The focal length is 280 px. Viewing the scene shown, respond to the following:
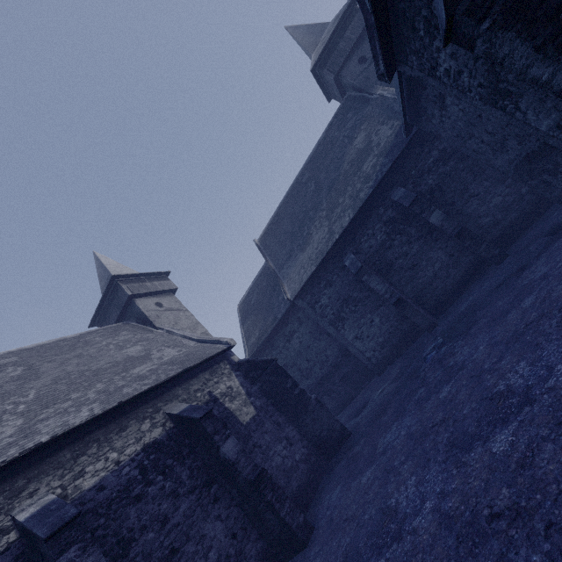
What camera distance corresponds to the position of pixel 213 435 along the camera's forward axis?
30.2ft

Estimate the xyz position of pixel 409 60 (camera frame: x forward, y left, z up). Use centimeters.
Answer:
(758, -347, 596)

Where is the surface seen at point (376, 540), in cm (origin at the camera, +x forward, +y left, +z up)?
(557, -189, -514)

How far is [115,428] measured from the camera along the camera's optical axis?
8812mm

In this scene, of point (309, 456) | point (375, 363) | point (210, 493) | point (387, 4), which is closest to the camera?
point (387, 4)

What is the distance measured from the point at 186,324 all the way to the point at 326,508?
1265 centimetres

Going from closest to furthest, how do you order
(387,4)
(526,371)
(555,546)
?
(555,546) → (526,371) → (387,4)

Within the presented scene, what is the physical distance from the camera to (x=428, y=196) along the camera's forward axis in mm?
14523

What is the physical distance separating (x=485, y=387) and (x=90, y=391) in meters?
12.1

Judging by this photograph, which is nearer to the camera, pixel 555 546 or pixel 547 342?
pixel 555 546

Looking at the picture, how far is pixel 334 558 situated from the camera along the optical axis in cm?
639

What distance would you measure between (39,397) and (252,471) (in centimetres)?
757

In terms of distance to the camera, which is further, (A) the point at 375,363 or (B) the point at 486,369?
(A) the point at 375,363

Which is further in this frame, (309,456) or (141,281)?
(141,281)

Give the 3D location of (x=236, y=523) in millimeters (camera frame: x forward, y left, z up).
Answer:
(8555, 1350, -7392)

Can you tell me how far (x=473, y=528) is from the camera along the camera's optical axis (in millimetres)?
3932

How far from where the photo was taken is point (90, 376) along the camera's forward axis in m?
11.0

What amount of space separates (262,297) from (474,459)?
18.2m

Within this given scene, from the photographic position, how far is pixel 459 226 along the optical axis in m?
13.1

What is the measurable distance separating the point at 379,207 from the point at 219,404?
42.2 ft

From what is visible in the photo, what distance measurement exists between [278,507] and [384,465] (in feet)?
11.3

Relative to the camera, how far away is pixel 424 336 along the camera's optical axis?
47.8 feet

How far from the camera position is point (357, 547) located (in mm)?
5918
